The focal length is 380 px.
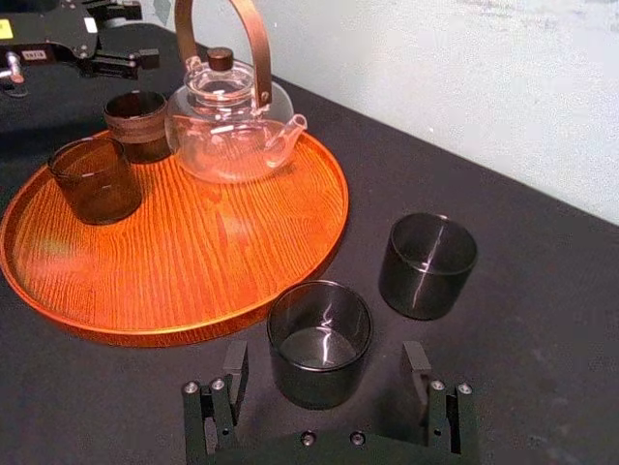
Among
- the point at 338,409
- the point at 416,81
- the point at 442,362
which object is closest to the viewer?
the point at 338,409

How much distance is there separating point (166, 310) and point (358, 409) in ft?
0.536

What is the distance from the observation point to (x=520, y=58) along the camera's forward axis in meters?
0.374

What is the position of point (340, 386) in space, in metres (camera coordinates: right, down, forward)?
(0.018, 0.089, 0.229)

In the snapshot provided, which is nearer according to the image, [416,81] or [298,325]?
[298,325]

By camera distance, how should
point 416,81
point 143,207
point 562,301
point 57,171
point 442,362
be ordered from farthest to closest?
point 416,81 → point 143,207 → point 57,171 → point 562,301 → point 442,362

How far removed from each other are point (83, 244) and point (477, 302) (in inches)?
13.86

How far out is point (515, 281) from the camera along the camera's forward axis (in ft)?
1.071

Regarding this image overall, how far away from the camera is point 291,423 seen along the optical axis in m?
0.244

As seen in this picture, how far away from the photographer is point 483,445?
235 millimetres

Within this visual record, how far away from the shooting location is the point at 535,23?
35.1cm

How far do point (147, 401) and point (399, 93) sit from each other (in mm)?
442

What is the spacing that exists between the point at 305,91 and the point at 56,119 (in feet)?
1.163

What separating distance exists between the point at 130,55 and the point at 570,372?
47.3cm

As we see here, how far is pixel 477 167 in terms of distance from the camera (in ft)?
1.453

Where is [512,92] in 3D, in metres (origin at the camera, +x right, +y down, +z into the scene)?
(0.210, -0.153, 0.396)

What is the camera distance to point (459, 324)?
29.7 cm

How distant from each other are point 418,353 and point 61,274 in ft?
1.000

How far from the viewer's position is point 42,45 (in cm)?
35.9

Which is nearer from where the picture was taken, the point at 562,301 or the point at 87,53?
the point at 562,301

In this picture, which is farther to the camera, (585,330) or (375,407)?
(585,330)

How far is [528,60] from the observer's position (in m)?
0.370

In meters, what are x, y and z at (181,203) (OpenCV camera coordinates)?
(-0.135, -0.036, 0.393)
